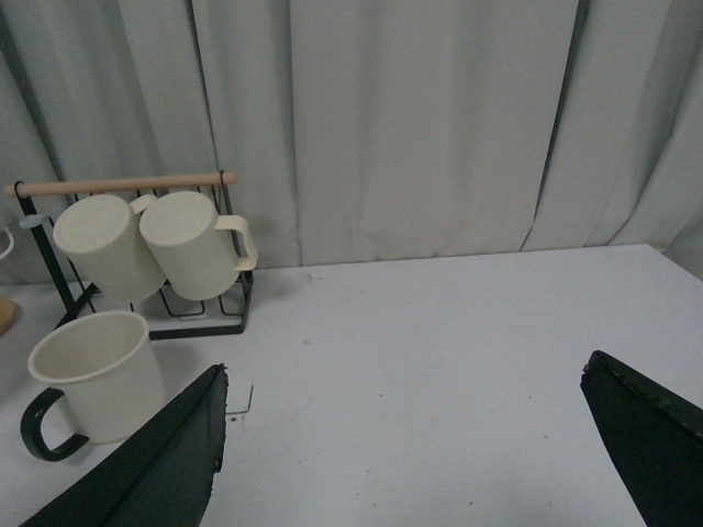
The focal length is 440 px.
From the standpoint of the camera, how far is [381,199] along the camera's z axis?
60.0 centimetres

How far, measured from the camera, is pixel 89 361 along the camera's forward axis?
42.2 cm

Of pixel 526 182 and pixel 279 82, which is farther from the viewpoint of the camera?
pixel 526 182

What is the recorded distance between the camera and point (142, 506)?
68mm

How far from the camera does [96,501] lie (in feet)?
0.206

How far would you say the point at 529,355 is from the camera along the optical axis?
0.491 metres

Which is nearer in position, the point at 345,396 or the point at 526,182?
the point at 345,396

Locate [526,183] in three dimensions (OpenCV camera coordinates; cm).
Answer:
(24.0, -11.7, 59.9)

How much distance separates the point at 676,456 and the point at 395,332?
45.6cm

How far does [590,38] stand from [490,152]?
16.1 centimetres

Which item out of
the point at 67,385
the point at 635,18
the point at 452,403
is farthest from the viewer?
the point at 635,18

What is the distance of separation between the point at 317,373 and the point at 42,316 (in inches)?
14.96

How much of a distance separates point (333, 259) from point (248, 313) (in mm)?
158

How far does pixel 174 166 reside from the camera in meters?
0.538

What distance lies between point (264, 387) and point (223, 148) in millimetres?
286

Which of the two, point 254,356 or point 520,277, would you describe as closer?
point 254,356

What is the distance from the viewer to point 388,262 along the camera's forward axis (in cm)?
66.6

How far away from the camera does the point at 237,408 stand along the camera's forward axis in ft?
1.397

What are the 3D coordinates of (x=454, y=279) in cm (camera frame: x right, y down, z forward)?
(14.6, 1.5, 62.4)

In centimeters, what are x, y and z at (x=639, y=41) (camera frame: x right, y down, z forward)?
(32.7, -25.9, 49.3)

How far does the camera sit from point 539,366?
475mm

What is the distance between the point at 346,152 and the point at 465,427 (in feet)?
1.137

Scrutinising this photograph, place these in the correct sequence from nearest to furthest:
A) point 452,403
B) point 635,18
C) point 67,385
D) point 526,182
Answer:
1. point 67,385
2. point 452,403
3. point 635,18
4. point 526,182
